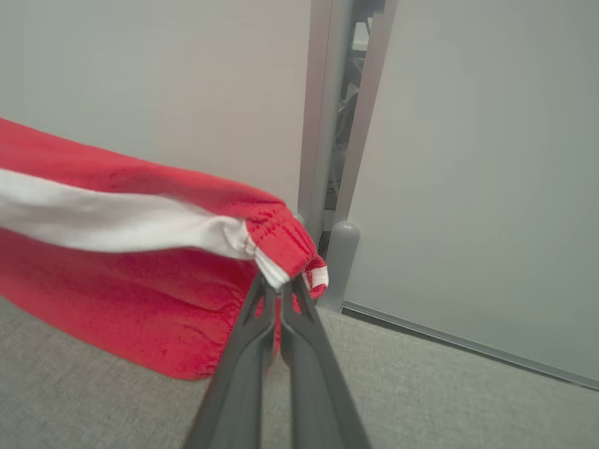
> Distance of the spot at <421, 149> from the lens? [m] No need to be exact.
0.34
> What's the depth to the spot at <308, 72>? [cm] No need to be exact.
34
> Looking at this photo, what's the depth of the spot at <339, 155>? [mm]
372
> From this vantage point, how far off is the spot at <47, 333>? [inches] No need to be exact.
6
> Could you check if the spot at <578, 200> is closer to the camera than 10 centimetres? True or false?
false
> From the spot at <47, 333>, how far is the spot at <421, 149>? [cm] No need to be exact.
35
